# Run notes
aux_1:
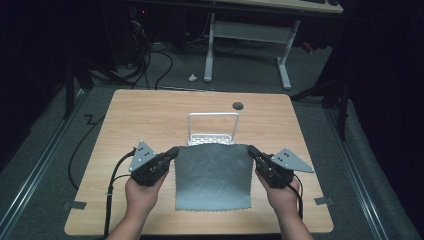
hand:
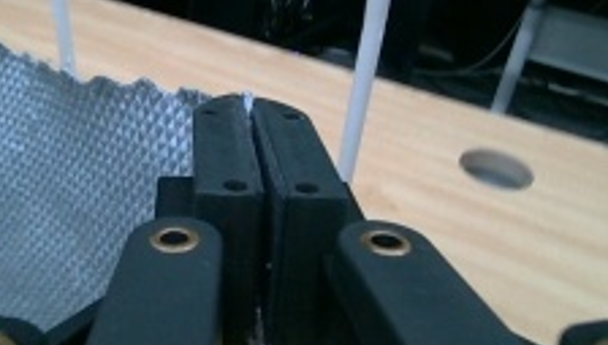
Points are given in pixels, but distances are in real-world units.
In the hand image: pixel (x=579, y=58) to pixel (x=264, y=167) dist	166.4 centimetres.
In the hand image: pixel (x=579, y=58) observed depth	158.3 centimetres.
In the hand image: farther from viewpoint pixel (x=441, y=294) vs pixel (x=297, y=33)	Pixel (x=297, y=33).
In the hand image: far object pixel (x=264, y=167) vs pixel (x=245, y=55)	Pixel (x=245, y=55).
